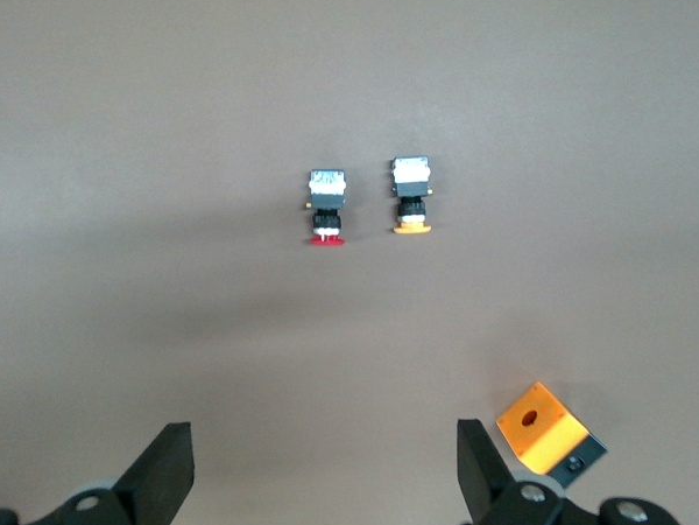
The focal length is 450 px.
<question>Work out how far point [156, 510] is from the camera's viewpoint.
(A) 64 millimeters (B) 123 millimeters</question>
<answer>(B) 123 millimeters</answer>
<question>I want to know how far point [218, 313] is from the camera.
(A) 505 millimeters (B) 960 millimeters (C) 266 millimeters (D) 140 millimeters</question>
<answer>(A) 505 millimeters</answer>
<question>How far is point [639, 167] from where the picture was taken?
(A) 475 millimeters (B) 2593 millimeters (C) 1473 millimeters (D) 837 millimeters</question>
<answer>(A) 475 millimeters</answer>
<question>Tell me the distance between the camera and point [347, 70].
(A) 224 millimeters (B) 54 millimeters (C) 110 millimeters (D) 456 millimeters</question>
<answer>(D) 456 millimeters</answer>
<question>How far back from the lens is point [18, 176]?
(A) 2460 millimeters (B) 473 millimeters (C) 1420 millimeters (D) 820 millimeters</question>
<answer>(B) 473 millimeters</answer>
<question>What's the z-distance of point [376, 188] from the camera?
(A) 479 millimeters (B) 824 millimeters</question>
<answer>(A) 479 millimeters</answer>
